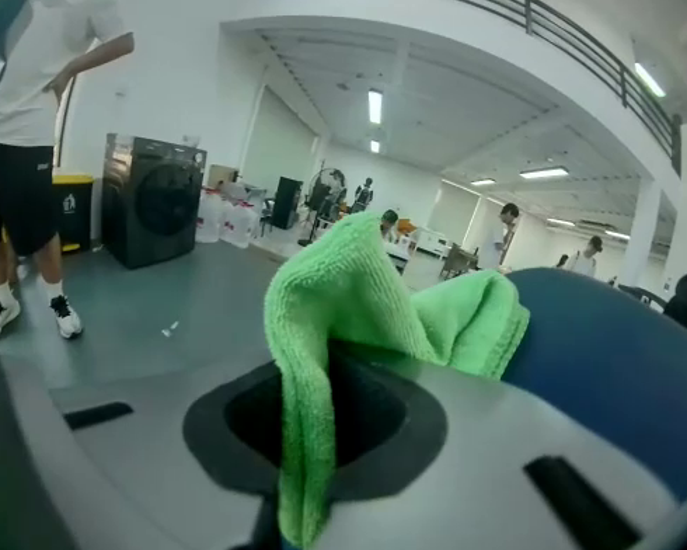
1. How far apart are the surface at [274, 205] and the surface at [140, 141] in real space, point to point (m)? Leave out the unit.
3.306
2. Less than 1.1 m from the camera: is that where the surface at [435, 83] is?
No
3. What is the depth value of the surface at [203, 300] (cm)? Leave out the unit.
109.0
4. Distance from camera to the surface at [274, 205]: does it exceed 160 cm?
Yes
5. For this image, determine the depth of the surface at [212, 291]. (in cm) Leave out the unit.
119.7
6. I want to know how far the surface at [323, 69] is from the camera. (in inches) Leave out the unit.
88.1
